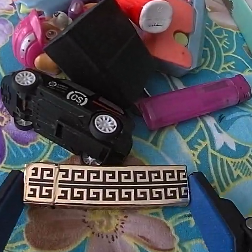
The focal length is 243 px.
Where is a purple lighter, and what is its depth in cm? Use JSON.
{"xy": [195, 101], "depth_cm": 13.9}
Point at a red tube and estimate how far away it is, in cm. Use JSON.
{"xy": [139, 2], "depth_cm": 12.4}
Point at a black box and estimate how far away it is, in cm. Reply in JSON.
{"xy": [104, 58], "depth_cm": 11.2}
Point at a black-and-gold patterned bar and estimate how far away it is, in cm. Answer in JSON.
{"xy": [106, 183], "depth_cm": 10.9}
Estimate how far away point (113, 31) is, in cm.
11.7
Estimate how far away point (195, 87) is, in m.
0.144
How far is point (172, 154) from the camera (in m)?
0.131
